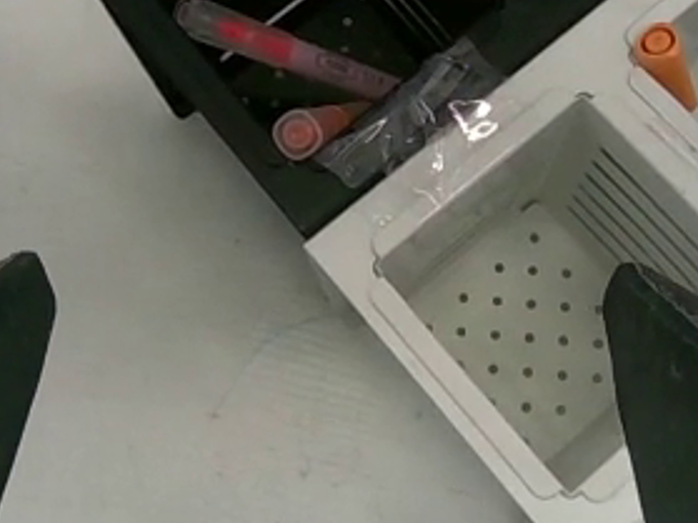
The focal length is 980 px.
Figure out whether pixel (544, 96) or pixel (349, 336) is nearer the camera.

pixel (544, 96)

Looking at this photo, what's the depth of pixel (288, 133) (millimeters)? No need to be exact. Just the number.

260

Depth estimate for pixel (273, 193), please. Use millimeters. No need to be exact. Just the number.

261

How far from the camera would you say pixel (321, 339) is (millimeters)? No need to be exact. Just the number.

383

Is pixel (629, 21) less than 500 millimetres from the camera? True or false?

true

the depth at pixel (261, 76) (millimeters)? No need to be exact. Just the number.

378

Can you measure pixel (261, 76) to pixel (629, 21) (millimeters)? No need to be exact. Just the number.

158

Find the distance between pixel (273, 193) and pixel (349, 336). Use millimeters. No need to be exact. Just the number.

132

